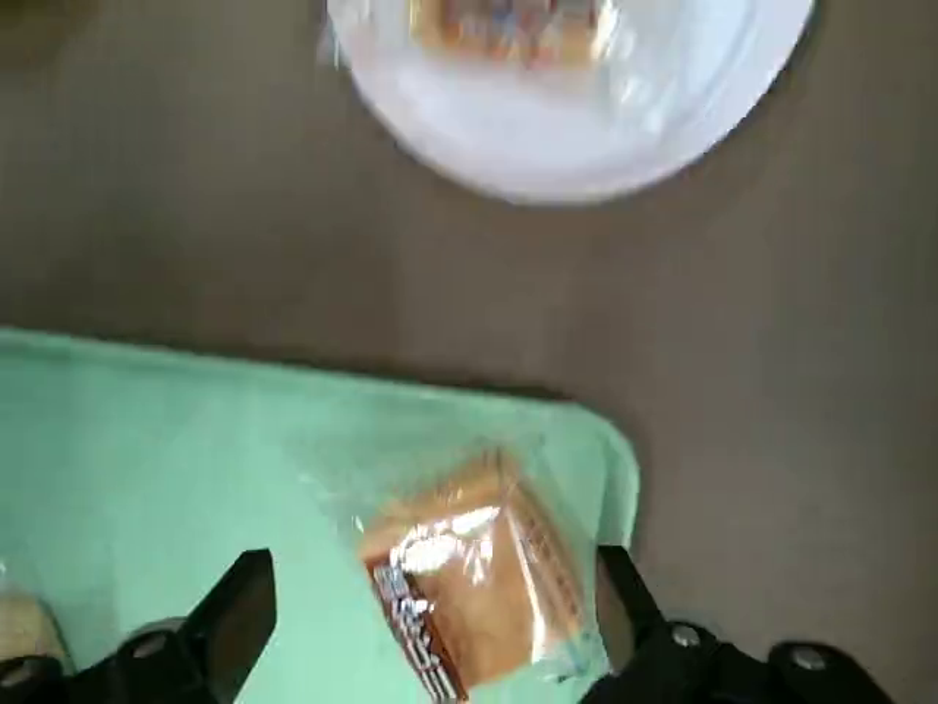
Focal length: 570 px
* **the white plate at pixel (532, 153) L/R of the gripper:** right
* **the white plate depth from viewpoint:** 22.9 centimeters
